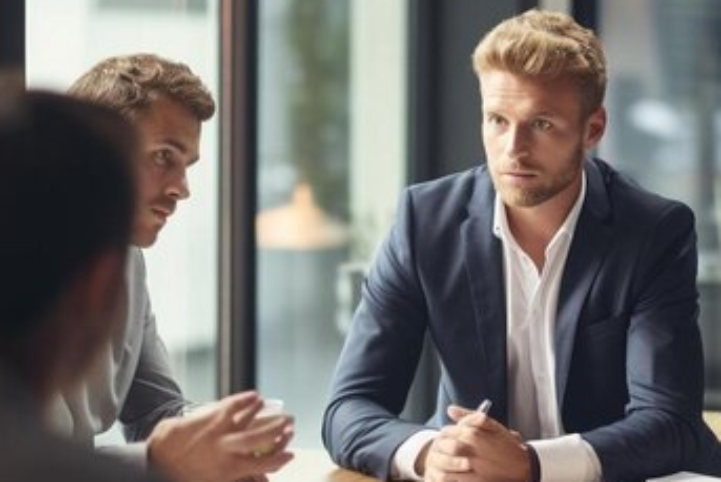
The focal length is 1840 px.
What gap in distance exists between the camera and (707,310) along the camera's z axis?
296 inches

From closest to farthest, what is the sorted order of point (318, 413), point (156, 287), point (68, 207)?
point (68, 207) → point (156, 287) → point (318, 413)

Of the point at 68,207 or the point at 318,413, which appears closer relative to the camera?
the point at 68,207

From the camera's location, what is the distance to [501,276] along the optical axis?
358 centimetres

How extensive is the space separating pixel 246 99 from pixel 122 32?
0.61 metres

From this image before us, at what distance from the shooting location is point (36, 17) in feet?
14.2

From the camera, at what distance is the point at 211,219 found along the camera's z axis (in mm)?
5272

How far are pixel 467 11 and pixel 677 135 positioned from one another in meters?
1.88

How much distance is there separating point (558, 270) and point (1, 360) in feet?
7.14

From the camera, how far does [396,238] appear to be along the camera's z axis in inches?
145

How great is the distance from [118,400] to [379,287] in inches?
23.9

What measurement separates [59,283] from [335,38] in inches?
176

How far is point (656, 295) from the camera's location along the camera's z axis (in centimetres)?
349

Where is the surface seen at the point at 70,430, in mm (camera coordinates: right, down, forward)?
(-486, 318, 3108)

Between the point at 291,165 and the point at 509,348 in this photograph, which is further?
the point at 291,165

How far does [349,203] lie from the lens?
6025 mm

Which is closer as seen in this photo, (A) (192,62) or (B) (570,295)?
(B) (570,295)

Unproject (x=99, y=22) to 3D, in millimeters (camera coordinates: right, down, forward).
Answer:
(-651, -547, 4654)

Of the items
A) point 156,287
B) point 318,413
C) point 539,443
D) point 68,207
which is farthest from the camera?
point 318,413

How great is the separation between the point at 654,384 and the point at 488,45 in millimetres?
769

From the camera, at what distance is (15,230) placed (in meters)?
1.49

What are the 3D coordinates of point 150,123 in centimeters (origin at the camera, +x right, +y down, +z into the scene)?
(-37, -21, 326)

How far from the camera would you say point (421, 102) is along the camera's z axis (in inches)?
251
